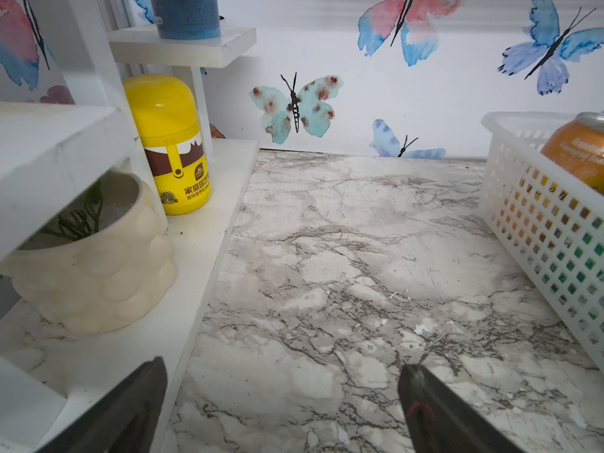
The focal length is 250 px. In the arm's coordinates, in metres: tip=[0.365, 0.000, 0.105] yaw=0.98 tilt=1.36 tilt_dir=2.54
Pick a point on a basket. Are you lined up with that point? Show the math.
Basket: at (570, 238)
Spot straight below the gripper: (278, 447)
Error right in the image ≈ 0.224 m
Error up in the image ≈ 0.106 m
Image right, in the arm's axes = (cos(yaw), sin(yaw)) = (cos(0.98), sin(0.98)) = (0.557, 0.830)
Image up, in the arm's axes = (-sin(yaw), cos(yaw)) = (-0.830, 0.557)
Move = error right × image right + error up × image up = 0.224 × (0.557, 0.830) + 0.106 × (-0.830, 0.557) = (0.037, 0.245) m
Target = tip + move = (0.365, 0.000) + (0.037, 0.245) = (0.402, 0.245) m
Length of the move = √(0.037² + 0.245²) = 0.248 m
Lined up (within 0.02 m)? 0.248 ≥ 0.02, so no
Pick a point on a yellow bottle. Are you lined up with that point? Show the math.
Yellow bottle: at (160, 96)
Spot straight below the gripper: (278, 447)
Error right in the image ≈ -0.107 m
Error up in the image ≈ 0.202 m
Image right, in the arm's axes = (cos(yaw), sin(yaw)) = (cos(0.98), sin(0.98)) = (0.557, 0.830)
Image up, in the arm's axes = (-sin(yaw), cos(yaw)) = (-0.830, 0.557)
Move = error right × image right + error up × image up = -0.107 × (0.557, 0.830) + 0.202 × (-0.830, 0.557) = (-0.227, 0.024) m
Target = tip + move = (0.365, 0.000) + (-0.227, 0.024) = (0.138, 0.024) m
Length of the move = √((-0.227)² + 0.024²) = 0.228 m
Lined up (within 0.02 m)? 0.228 ≥ 0.02, so no
